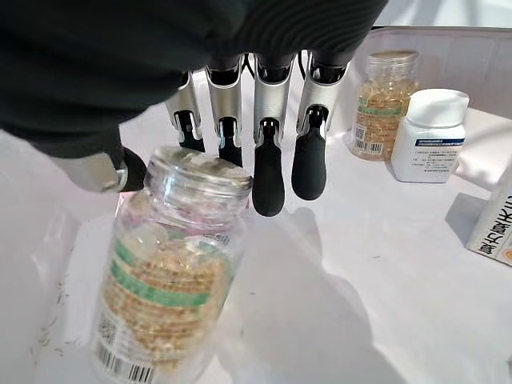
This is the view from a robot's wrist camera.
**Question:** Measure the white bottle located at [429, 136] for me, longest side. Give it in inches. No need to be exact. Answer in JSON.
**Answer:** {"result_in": 3}

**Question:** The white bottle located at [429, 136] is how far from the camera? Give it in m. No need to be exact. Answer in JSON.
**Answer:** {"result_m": 0.19}

